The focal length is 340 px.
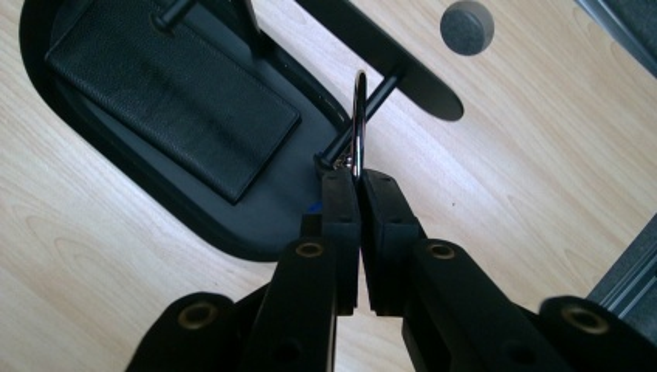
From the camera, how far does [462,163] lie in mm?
304

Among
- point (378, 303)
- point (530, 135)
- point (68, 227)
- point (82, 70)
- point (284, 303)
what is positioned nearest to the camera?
point (284, 303)

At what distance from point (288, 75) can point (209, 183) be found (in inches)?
4.45

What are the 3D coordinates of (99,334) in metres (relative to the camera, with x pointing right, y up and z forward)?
(-0.197, -0.128, 0.289)

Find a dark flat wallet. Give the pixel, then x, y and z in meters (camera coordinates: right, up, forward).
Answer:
(174,86), at (-0.123, 0.081, 0.269)

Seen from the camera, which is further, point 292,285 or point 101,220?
point 101,220

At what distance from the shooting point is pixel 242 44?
0.284 meters

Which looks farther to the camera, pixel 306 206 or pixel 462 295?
pixel 306 206

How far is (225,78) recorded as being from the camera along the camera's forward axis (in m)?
0.273

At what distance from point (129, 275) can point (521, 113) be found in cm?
37.7

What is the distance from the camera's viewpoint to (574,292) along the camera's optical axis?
317 millimetres

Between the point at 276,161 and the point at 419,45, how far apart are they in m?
0.163

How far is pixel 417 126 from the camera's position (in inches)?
11.80

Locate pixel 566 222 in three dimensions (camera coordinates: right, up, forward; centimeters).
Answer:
(22.4, -3.3, 31.3)

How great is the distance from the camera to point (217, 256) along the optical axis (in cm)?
29.3

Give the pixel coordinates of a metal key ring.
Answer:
[358, 123]

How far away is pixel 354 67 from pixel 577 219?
251 mm

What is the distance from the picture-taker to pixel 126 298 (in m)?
0.289

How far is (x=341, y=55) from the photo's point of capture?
293 mm
